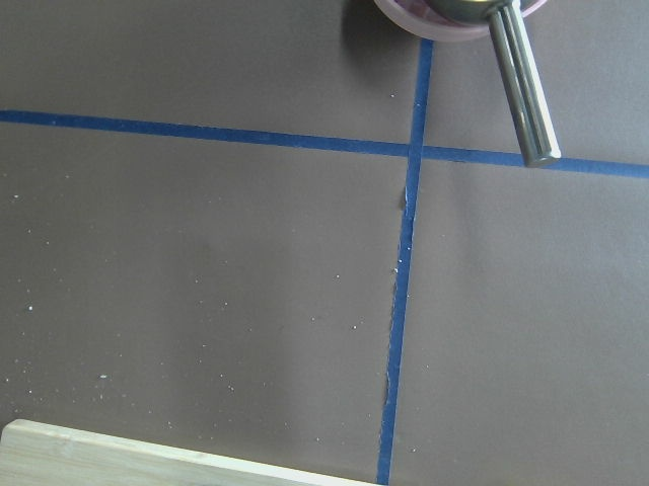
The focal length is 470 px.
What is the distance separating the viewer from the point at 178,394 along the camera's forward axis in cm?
37.8

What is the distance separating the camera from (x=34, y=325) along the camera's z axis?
37.8cm

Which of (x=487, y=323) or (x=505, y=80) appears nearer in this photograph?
(x=505, y=80)

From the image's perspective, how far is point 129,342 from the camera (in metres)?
0.38

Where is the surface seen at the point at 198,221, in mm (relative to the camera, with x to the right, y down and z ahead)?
(-102, -16, 374)

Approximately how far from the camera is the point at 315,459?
37.7 cm

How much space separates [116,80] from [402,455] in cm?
37.6

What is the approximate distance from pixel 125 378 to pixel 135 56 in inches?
10.16

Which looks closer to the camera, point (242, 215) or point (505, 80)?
point (505, 80)

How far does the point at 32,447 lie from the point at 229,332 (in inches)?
6.88

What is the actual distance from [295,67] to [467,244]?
0.20 m

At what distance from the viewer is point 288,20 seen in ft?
1.21

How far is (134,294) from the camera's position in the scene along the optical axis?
376mm

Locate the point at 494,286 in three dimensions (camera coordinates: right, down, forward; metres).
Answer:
(0.133, 0.035, 0.371)

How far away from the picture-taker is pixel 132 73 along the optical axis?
0.37 meters

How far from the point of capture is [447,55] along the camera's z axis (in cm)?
36.8

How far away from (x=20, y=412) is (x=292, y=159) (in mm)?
302

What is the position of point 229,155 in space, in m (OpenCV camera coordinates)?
(-0.076, -0.068, 0.372)

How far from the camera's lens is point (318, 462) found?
0.38m

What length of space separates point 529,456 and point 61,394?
380 mm

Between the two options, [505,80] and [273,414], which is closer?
[505,80]
